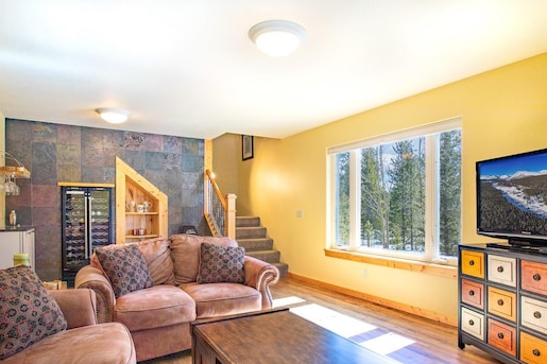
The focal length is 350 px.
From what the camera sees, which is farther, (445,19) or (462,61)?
(462,61)

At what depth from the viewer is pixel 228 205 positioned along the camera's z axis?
584 cm

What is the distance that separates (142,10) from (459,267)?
3126mm

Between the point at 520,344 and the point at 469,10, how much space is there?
7.45ft

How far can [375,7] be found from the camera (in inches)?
88.4

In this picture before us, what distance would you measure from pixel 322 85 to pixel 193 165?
12.0 ft

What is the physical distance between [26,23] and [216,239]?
239 centimetres

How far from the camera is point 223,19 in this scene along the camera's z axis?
2.40 meters

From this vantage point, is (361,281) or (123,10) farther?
(361,281)

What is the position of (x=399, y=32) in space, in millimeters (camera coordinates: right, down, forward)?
(902, -1063, 2539)

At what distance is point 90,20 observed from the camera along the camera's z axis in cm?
244

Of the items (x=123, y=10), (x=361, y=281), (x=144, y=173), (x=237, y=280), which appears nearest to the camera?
(x=123, y=10)

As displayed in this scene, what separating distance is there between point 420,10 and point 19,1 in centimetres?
248

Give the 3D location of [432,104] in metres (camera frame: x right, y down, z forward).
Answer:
(1.72, -0.83, 3.79)

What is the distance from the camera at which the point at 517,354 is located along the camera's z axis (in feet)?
7.80

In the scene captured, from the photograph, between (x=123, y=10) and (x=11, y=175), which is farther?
(x=11, y=175)

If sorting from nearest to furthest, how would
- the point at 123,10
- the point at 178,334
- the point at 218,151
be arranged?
the point at 123,10, the point at 178,334, the point at 218,151

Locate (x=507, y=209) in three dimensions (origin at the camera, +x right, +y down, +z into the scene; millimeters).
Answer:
(1861, 222, 2751)

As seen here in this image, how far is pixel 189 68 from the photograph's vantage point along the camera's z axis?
3256mm

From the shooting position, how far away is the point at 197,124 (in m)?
5.52

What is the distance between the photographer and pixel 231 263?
3475mm

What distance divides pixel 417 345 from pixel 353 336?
1.84 feet

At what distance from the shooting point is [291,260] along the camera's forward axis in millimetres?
6025
